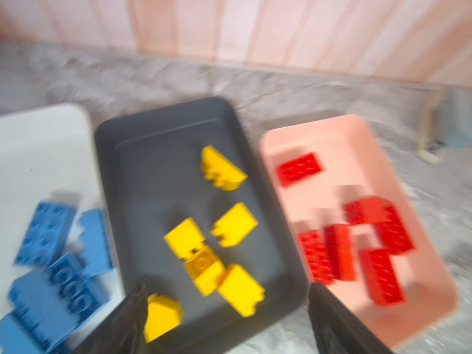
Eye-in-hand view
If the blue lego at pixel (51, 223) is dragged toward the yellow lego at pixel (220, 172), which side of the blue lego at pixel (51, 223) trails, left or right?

Left.

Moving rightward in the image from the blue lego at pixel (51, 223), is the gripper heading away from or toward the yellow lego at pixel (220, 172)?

Toward.

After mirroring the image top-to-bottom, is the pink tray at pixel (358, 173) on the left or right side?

Right.

